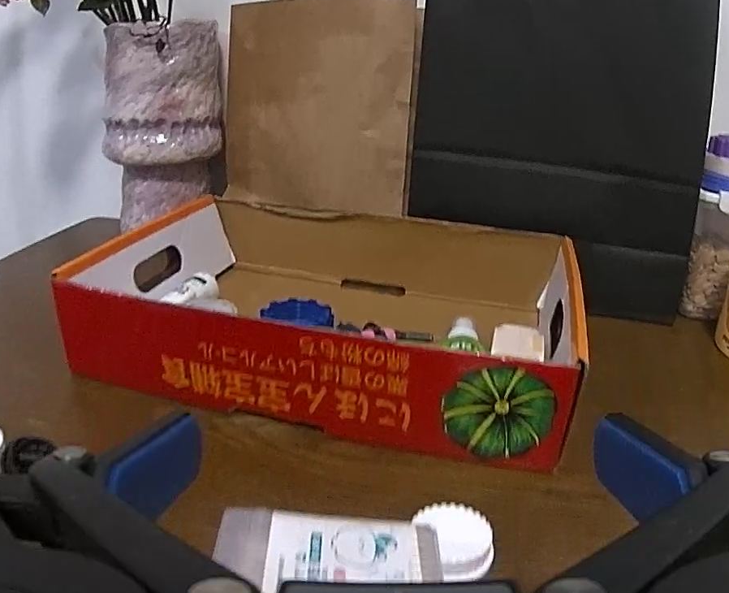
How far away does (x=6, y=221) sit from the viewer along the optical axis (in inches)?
33.10

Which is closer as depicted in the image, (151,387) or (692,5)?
(151,387)

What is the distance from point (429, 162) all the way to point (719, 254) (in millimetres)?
280

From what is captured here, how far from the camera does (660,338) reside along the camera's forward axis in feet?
1.56

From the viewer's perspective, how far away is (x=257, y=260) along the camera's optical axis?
57.6 centimetres

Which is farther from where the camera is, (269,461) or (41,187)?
(41,187)

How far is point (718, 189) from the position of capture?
1.508 feet

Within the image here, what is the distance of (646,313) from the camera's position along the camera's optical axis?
505 mm

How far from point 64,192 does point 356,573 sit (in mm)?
766

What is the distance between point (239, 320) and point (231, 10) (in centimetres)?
42.8

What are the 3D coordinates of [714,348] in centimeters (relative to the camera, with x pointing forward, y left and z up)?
(45.6, -30.0, -4.8)

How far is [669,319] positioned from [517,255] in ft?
0.52

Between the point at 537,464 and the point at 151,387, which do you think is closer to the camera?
the point at 537,464

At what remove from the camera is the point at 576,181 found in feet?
1.60

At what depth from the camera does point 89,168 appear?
29.84 inches

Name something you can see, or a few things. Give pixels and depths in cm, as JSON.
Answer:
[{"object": "flat white tube", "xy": [355, 546], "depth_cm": 21.2}]

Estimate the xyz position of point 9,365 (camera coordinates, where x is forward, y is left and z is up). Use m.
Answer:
(0.393, 0.265, -0.053)

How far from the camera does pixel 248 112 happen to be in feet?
2.01
